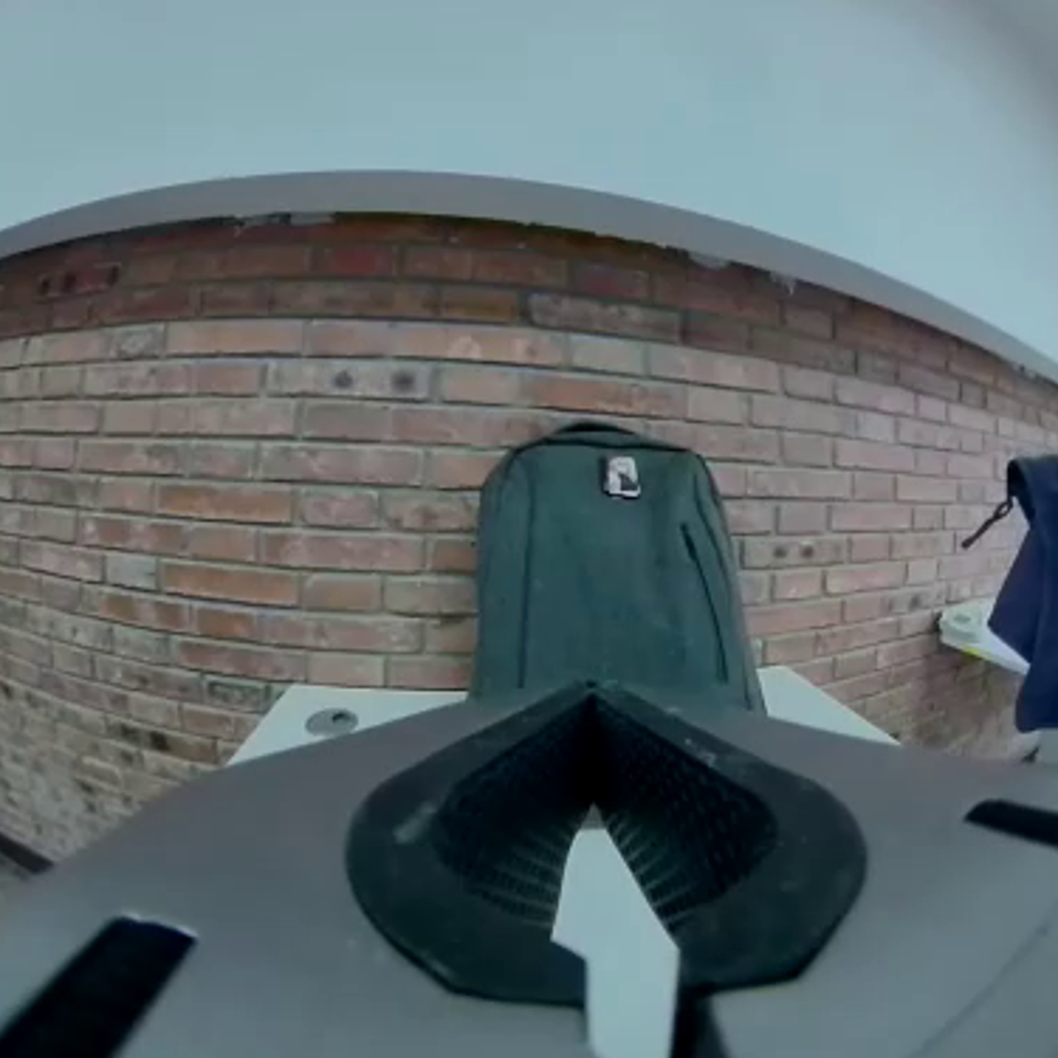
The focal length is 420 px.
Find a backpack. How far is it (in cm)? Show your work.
Pixel: (607, 557)
Endpoints: (477, 556), (734, 570)
Size in pixels = √((734 − 477)² + (570 − 556)²) = 257 px
Actual size ≈ 26.8 cm
Distance = focal length × actual size ÷ size in pixels = 420 × 26.8 ÷ 257 = 43.8 cm
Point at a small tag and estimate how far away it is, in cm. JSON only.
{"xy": [619, 466], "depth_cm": 50.9}
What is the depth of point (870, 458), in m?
0.703
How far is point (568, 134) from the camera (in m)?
0.427
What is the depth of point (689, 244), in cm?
55.3
